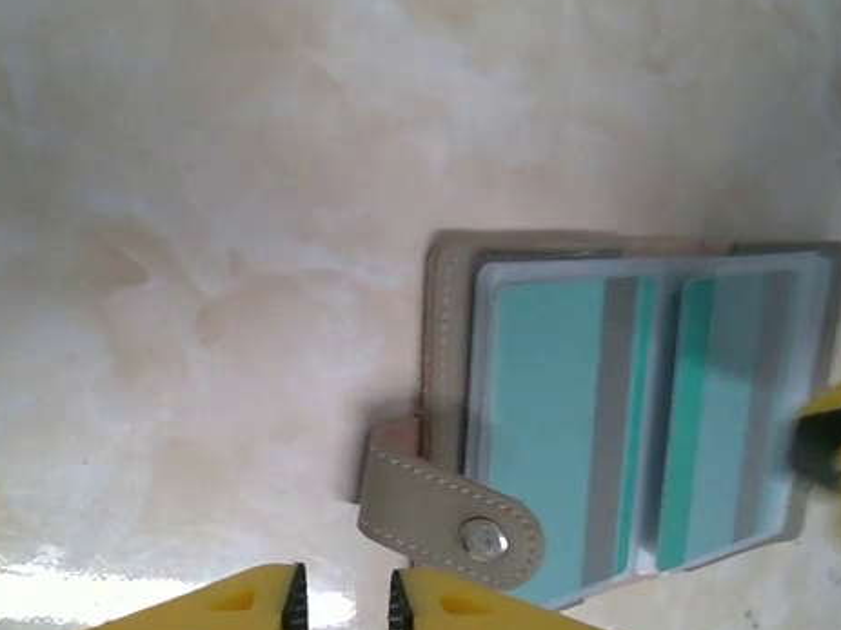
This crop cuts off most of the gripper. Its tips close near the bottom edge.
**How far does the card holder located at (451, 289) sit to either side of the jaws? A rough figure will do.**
About 2 centimeters to the right.

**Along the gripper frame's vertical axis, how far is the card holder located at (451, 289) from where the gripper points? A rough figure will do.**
Target offset 1 centimeter up.

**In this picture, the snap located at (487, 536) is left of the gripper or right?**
Looks like right.

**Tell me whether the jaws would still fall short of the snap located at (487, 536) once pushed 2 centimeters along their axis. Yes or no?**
yes

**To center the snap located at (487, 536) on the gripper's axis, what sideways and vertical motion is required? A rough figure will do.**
It's 3 centimeters to the right and 3 centimeters down.

